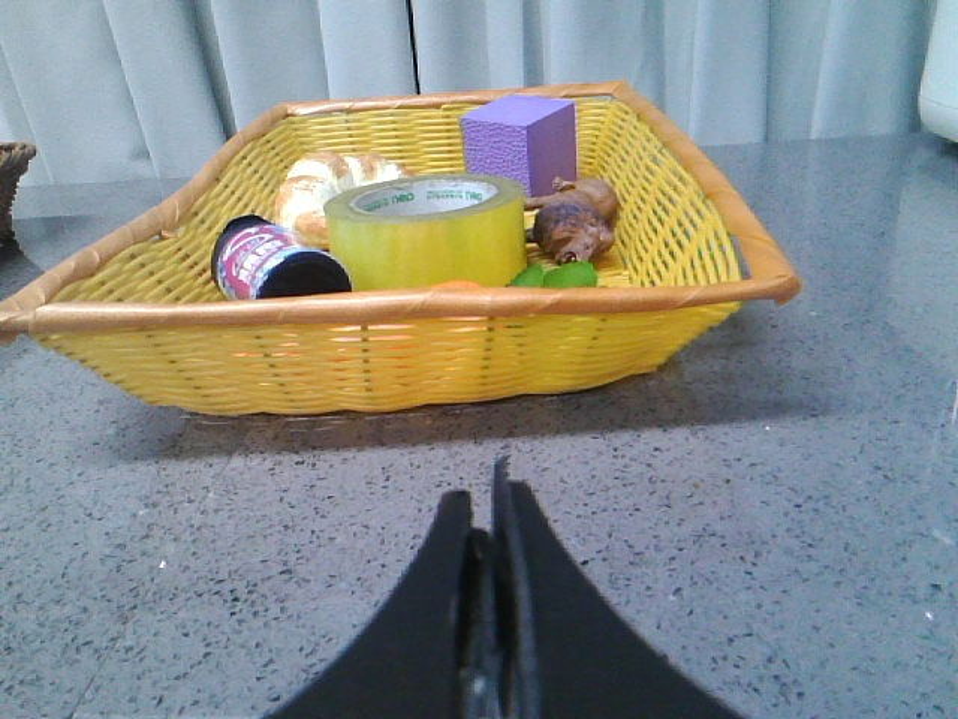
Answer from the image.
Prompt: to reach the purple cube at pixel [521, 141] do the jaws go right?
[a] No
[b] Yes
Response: b

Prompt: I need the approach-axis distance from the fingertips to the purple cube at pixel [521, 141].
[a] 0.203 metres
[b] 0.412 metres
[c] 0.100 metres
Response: b

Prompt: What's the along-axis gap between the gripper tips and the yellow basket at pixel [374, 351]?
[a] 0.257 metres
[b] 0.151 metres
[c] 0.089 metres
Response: b

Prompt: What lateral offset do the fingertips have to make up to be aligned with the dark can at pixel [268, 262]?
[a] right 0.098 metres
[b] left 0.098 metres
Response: b

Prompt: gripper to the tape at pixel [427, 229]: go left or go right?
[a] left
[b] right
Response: a

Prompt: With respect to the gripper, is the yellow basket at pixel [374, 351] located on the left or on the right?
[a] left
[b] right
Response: a

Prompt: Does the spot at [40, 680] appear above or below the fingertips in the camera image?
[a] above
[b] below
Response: b

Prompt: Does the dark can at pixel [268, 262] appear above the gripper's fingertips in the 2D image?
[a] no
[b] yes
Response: b

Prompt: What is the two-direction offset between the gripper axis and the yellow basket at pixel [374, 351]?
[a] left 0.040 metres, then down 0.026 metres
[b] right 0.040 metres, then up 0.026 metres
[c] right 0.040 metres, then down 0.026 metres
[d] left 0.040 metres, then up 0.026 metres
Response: a

